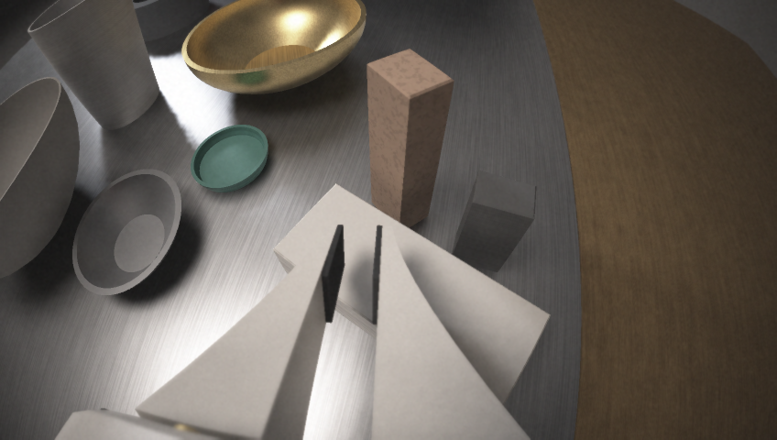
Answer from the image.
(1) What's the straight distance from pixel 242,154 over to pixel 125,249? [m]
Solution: about 0.099 m
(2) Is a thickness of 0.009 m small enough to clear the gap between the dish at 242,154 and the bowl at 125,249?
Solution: yes
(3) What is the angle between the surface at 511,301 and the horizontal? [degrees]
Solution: about 0 deg
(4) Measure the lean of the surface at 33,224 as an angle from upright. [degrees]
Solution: about 20 deg
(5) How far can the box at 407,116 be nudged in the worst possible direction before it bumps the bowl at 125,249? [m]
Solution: about 0.106 m
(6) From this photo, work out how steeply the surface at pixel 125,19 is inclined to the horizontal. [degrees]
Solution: about 85 deg
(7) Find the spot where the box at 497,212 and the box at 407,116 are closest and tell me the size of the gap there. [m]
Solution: about 0.018 m
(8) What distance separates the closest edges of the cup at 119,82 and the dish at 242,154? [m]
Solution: about 0.098 m
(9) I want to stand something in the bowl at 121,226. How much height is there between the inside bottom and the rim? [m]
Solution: about 0.019 m
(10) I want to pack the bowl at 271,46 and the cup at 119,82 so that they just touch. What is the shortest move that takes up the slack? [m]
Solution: about 0.041 m
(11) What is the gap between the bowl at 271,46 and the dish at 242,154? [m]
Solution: about 0.022 m
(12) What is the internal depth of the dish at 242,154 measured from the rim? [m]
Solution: about 0.006 m
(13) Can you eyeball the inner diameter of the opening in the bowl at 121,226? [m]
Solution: about 0.077 m
